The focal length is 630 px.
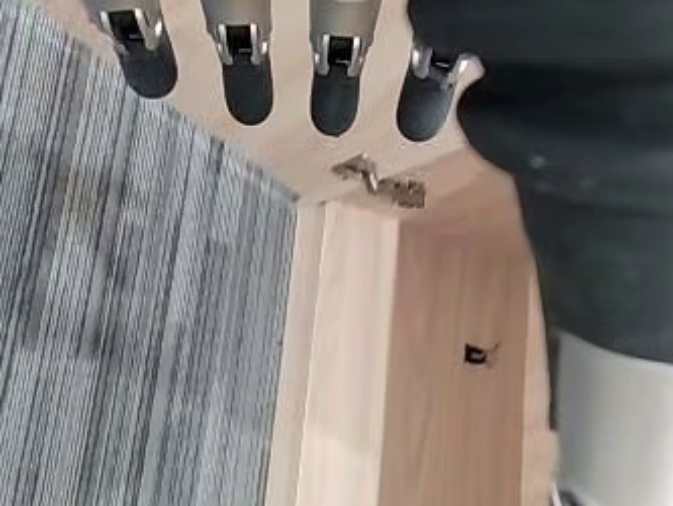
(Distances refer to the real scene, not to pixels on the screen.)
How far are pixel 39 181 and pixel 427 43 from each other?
1.979 ft

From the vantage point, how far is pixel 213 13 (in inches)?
5.96

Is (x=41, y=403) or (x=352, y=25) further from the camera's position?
(x=41, y=403)

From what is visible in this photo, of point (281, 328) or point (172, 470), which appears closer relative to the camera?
point (172, 470)

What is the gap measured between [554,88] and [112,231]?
2.024 ft

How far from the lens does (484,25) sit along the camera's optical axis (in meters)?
0.06

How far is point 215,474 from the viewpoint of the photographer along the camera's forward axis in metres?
0.65

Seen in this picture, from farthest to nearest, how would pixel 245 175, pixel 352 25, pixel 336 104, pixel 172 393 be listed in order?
pixel 245 175
pixel 172 393
pixel 336 104
pixel 352 25

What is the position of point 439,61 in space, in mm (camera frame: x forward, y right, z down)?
(143, 22, -42)

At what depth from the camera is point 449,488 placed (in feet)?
2.40

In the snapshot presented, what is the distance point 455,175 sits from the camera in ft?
1.92

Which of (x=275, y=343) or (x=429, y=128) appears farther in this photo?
(x=275, y=343)

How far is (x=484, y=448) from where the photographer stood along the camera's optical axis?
77.1 centimetres

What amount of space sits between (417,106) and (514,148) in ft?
0.34

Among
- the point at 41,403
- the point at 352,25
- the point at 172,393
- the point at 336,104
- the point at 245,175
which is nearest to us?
the point at 352,25

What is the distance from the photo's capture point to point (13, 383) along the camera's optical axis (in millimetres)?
555

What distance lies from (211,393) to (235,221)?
0.19m

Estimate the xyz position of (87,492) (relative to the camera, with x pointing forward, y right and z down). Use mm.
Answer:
(578, -237, 229)

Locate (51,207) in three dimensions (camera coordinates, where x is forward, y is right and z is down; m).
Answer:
(0.595, -0.276, -0.044)

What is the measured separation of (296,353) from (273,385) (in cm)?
5.1

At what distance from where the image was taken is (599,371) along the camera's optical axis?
0.229ft

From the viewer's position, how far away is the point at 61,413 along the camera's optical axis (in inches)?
22.62

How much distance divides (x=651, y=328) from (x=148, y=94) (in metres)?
0.14
